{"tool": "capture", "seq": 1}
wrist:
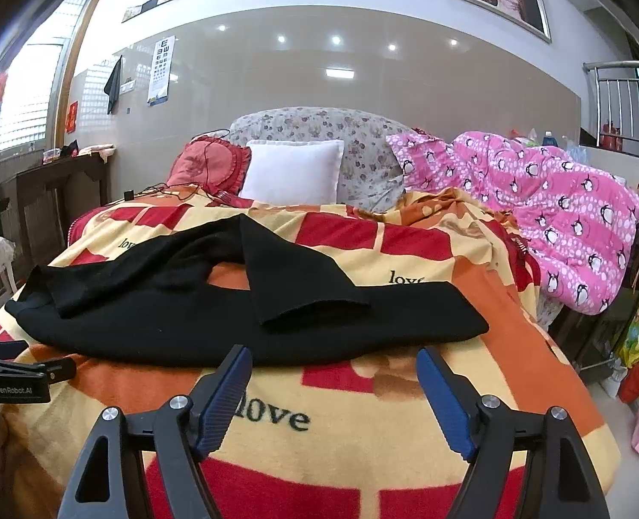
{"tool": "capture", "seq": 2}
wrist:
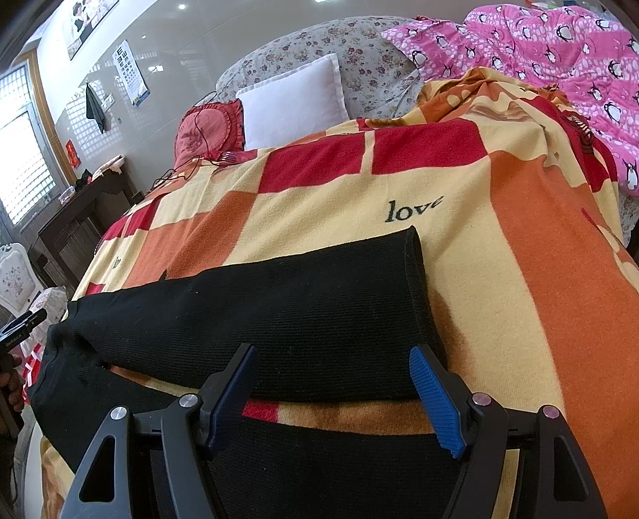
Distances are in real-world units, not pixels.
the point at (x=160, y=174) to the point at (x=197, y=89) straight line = 671 millimeters
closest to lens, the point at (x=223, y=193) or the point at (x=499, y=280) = The point at (x=499, y=280)
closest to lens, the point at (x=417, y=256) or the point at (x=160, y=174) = The point at (x=417, y=256)
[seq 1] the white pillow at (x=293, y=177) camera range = 912 millimeters
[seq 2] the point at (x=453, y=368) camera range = 108 millimeters
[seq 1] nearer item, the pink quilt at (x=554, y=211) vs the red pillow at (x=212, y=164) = The pink quilt
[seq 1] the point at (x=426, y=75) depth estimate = 1116 millimeters
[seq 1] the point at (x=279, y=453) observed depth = 126 millimeters
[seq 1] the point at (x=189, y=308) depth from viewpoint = 238 millimeters
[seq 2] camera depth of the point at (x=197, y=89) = 1125 millimeters
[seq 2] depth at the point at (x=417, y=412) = 98 millimeters
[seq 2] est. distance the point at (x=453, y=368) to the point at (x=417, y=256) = 72 millimeters
